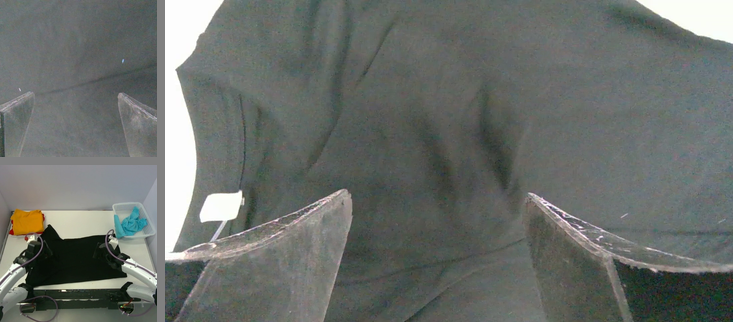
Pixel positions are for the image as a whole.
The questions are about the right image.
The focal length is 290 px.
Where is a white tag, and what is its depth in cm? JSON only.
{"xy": [221, 205], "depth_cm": 17.7}
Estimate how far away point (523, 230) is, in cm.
26.2
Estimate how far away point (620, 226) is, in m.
0.307
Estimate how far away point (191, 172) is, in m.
0.171
